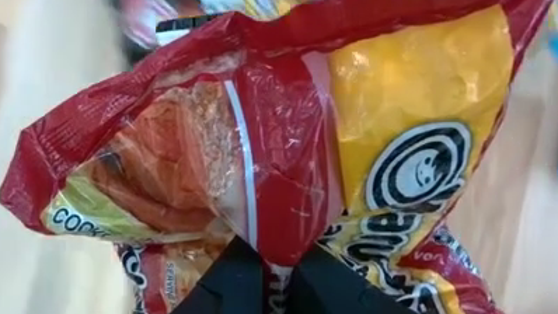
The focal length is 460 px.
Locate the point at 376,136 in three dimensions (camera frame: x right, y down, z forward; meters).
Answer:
(0.017, -0.004, 0.086)

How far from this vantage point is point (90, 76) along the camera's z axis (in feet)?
0.816

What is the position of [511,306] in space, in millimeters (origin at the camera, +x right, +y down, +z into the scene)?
(135, 88, 279)

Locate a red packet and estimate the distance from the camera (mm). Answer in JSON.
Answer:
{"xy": [337, 138], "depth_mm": 85}

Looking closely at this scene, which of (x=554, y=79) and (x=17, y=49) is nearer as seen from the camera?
(x=17, y=49)

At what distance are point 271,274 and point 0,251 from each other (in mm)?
218

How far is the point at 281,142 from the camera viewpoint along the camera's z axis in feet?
0.268

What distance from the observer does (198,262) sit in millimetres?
100

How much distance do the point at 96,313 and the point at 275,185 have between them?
0.682 feet

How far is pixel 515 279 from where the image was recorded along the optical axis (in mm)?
281

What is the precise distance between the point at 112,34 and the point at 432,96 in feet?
0.704

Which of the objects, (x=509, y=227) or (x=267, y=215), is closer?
(x=267, y=215)

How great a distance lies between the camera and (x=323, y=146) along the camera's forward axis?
0.084 metres

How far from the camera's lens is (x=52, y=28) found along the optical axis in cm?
24.7

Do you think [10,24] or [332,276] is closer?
[332,276]

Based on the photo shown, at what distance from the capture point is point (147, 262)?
0.335ft

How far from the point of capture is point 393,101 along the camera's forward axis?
0.085 m
